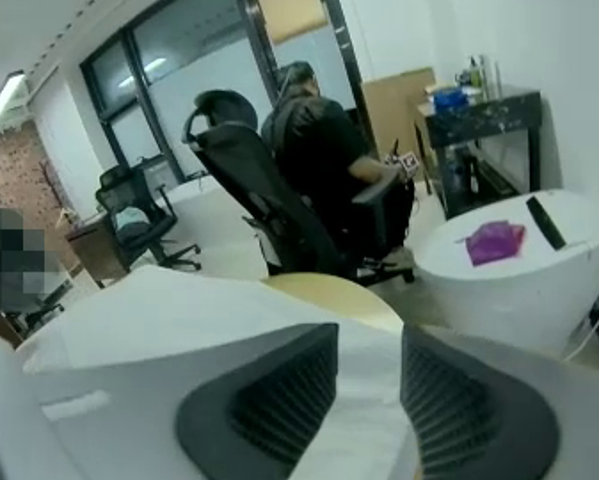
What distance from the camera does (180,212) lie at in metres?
2.689

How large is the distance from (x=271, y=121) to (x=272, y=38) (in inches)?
74.54

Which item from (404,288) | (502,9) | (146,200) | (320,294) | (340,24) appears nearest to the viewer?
(320,294)

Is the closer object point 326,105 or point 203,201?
point 326,105

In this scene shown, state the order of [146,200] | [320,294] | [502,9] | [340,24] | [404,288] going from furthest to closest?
1. [146,200]
2. [340,24]
3. [404,288]
4. [502,9]
5. [320,294]

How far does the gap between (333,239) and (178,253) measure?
212.4cm

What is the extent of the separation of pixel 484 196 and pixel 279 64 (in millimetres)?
2292

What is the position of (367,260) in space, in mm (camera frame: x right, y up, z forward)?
(266, -86, 1058)

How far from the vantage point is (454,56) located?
1.400 meters

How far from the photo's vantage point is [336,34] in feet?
6.705

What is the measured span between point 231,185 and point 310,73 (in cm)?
59.2

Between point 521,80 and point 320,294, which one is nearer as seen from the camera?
point 320,294

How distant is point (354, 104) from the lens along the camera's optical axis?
2374 millimetres

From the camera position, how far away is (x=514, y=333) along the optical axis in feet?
2.285

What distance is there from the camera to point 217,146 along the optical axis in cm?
77.2

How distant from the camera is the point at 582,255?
18.59 inches

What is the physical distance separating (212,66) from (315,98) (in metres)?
2.317

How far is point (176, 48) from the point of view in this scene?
254.7 centimetres

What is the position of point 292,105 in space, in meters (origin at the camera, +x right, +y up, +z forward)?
(-0.045, 0.501, 0.946)

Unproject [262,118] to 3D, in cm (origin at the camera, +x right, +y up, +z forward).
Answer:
(-44.0, 127.0, 271.9)

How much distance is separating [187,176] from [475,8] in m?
3.491

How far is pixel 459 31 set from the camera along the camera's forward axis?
126.6cm

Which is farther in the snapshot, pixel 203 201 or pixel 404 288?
pixel 203 201
